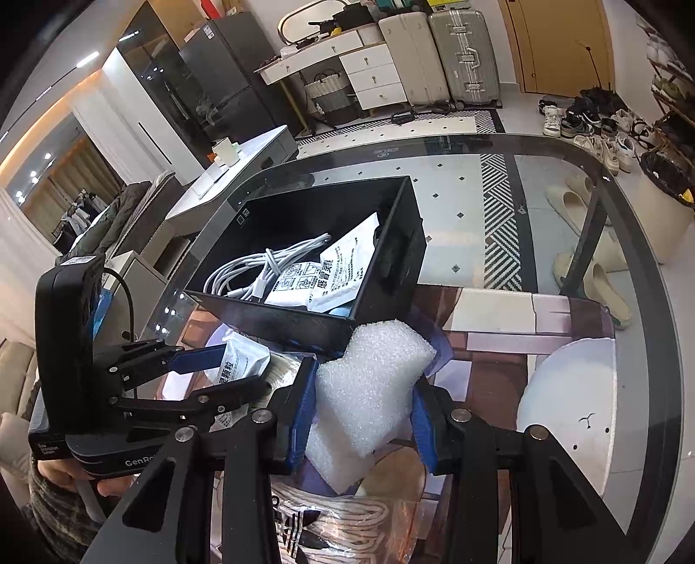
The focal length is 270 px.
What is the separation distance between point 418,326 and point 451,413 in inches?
4.50

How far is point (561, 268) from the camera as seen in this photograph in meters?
0.572

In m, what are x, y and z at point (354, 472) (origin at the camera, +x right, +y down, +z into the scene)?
(-0.003, 0.082, 0.108)

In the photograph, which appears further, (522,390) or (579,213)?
(579,213)

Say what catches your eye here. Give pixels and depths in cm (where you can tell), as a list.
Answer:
- glass table (564, 208)
- white foam block (369, 390): 8.9 cm
- illustrated mat (486, 320): 17.4 cm

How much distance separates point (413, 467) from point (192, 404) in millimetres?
138

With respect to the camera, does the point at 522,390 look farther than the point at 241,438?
Yes

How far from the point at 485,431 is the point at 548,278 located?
716 mm

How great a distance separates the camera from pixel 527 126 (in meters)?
1.020

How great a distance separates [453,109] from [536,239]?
1.244 m

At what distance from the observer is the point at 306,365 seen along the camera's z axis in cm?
11.1

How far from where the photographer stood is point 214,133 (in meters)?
1.970

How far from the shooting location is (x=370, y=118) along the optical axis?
1.643 metres

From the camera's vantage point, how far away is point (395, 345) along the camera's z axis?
0.091 meters

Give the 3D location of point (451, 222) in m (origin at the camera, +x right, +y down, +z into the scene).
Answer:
(0.294, -0.252, 0.803)

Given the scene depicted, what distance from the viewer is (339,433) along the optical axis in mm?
104

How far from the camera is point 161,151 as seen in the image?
220.9 centimetres
